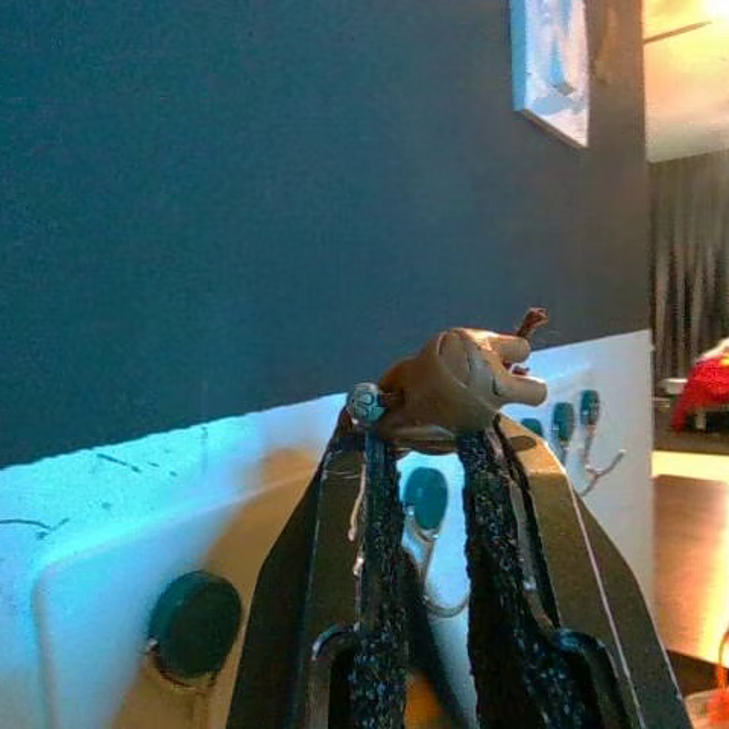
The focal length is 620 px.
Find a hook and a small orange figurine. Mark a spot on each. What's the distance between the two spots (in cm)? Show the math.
Hook: pixel (591, 398), depth: about 34.5 cm
Small orange figurine: pixel (447, 391), depth: about 9.3 cm
Offset across the image: about 11.7 cm
Depth offset = 34.5 - 9.3 = 25.2 cm
Total distance = sqrt(offset across the image^2 + depth offset^2) = sqrt(11.7^2 + 25.2^2) = 27.8 cm
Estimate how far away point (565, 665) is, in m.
0.06
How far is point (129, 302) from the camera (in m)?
0.12
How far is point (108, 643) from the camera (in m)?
0.11
